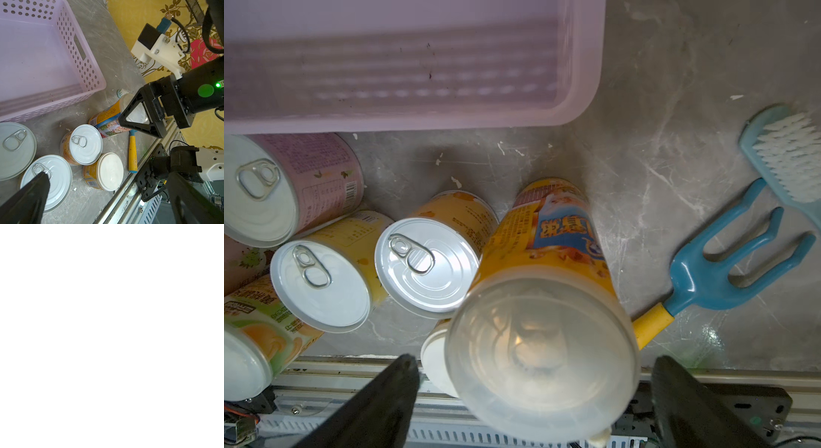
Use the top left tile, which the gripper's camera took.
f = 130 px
> How deep is the pull-tab cans at x=83, y=144 relative to the fingertips, in the gripper's pointing direction?
roughly 5.2 inches
> Would you say the pull-tab cans at x=83, y=144 is left or right of the gripper?
left
